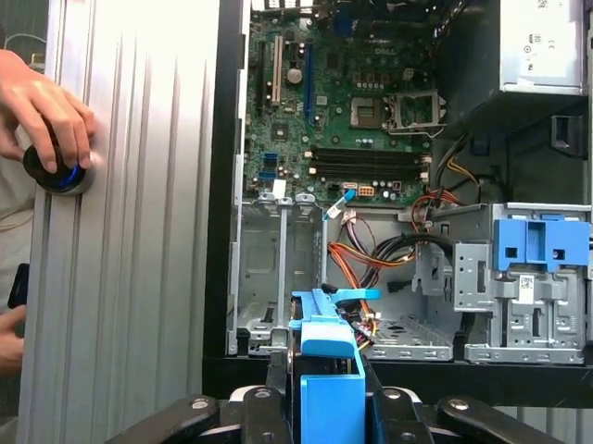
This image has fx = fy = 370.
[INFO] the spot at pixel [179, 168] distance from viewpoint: 19.0 inches.
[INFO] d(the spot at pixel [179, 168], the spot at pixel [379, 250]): 10.9 inches.
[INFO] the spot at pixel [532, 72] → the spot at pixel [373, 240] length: 9.6 inches.
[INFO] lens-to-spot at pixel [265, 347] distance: 12.3 inches.
